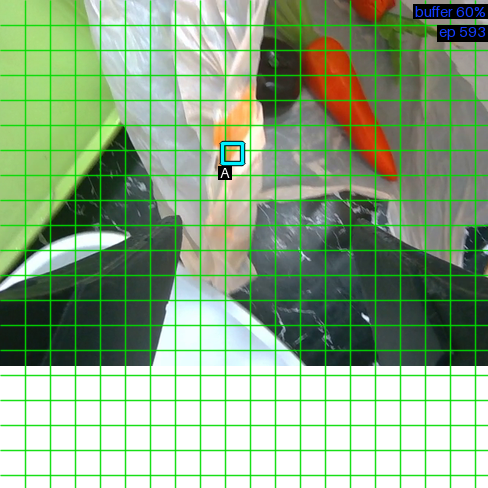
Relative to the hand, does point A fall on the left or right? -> Left.
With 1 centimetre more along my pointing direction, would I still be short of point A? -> yes
